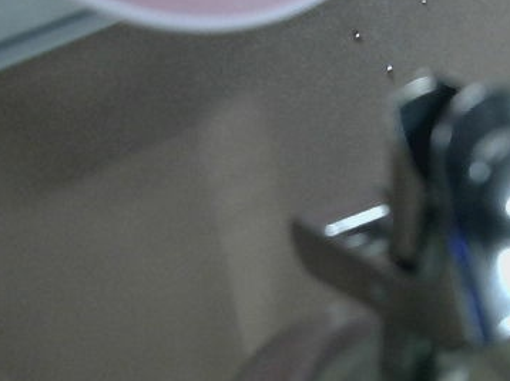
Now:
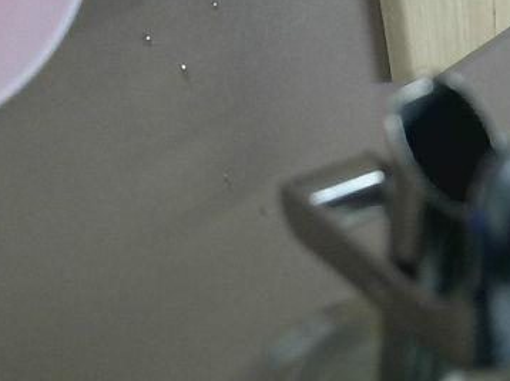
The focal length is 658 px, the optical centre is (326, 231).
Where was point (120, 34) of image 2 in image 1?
[333, 29]
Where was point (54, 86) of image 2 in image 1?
[268, 81]
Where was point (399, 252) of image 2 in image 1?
on the gripper
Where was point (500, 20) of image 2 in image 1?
out of view
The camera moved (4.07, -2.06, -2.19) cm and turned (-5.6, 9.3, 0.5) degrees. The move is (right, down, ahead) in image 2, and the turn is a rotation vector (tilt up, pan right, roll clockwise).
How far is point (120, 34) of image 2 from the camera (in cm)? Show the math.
In image 1: (333, 29)
Lens distortion: small
Corrected for the turn = (333, 29) rotated by (5.6, -9.3, -0.5) degrees = (221, -46)
Shift in x = 221 - 120 = 101 px
Pixels from centre = 221 - 326 = -105 px
Depth = (focal length × move right - pixels from centre × move ahead) / shift = (658 × 4.07 - (-105) × (-2.19)) / 101 = (2678.06 - 229.95) / 101 = 2448.11 / 101 = 24.2 cm
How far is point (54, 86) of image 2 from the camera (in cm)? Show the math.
In image 1: (268, 81)
Lens distortion: small
Corrected for the turn = (268, 81) rotated by (5.6, -9.3, -0.5) degrees = (153, 7)
Shift in x = 153 - 54 = 99 px
Pixels from centre = 153 - 326 = -173 px
Depth = (focal length × move right - pixels from centre × move ahead) / shift = (658 × 4.07 - (-173) × (-2.19)) / 99 = (2678.06 - 378.87) / 99 = 2299.19 / 99 = 23.2 cm
